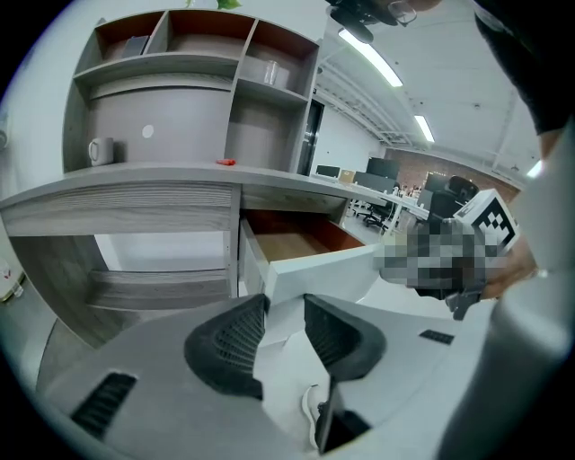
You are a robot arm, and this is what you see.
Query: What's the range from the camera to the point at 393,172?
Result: 173.2 centimeters
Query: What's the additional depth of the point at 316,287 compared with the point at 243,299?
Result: 2.1 centimeters
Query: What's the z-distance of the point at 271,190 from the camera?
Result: 18.7 centimeters
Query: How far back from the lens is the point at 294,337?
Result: 55.4 centimeters
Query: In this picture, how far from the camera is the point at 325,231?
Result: 26.8 centimeters
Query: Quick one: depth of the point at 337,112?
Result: 281.2 centimeters
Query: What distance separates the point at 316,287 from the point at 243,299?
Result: 6.4 centimeters
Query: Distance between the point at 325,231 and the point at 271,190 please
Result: 14.2 centimeters
